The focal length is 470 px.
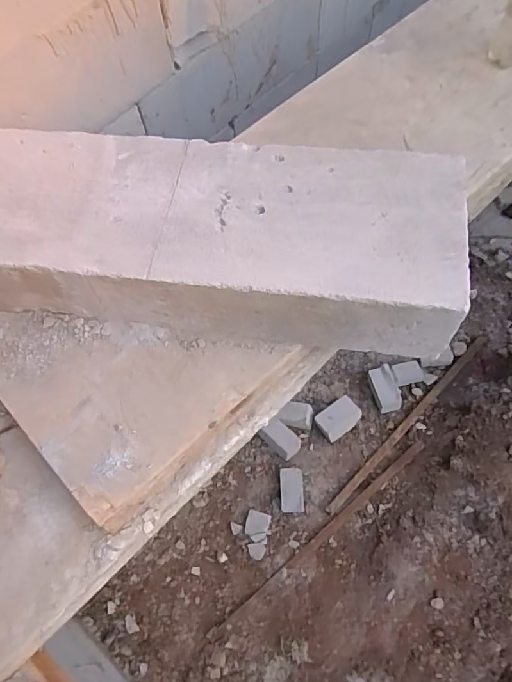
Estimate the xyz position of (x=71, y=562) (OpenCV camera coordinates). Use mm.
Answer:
(-194, 234, 475)

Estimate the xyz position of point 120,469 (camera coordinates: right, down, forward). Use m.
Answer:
(-0.140, 0.134, 0.475)

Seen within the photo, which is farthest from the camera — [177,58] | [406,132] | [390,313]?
[177,58]

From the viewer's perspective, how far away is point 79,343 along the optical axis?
55.1cm

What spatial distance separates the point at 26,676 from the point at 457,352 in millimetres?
2411

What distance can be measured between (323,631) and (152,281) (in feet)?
6.357

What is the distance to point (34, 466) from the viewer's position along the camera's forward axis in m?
0.535

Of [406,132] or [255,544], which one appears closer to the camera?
[406,132]

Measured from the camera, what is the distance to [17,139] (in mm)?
583

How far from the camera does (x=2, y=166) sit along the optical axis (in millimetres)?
567

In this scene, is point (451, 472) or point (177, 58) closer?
point (177, 58)

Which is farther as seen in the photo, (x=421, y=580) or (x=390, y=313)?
(x=421, y=580)

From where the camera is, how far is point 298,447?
2.282m

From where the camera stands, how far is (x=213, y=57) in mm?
1129

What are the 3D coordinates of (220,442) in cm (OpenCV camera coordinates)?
(-4.2, 12.0, 53.8)

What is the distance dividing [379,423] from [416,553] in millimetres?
634

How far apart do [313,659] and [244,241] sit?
198.5 centimetres

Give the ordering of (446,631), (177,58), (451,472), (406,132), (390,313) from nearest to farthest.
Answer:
(390,313) < (406,132) < (177,58) < (446,631) < (451,472)

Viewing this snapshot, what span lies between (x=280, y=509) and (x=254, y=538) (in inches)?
6.94

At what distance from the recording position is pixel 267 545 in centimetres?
208.5

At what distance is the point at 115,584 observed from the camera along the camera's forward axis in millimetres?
2048

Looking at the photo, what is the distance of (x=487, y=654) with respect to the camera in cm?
177.1

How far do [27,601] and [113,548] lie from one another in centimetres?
9.9
